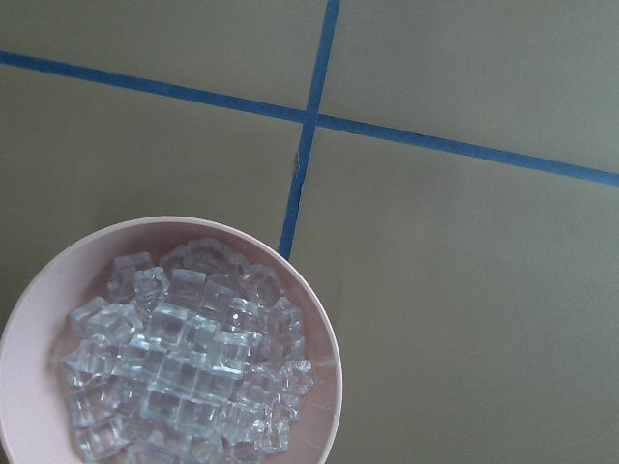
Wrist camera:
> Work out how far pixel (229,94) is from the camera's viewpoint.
Estimated at 36 cm.
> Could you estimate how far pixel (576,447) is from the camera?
The camera is 37 cm from pixel (576,447).
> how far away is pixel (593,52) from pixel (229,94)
Roughly 30 cm.
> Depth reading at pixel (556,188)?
It's roughly 37 cm from the lens.
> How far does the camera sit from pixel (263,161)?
36 cm from the camera.
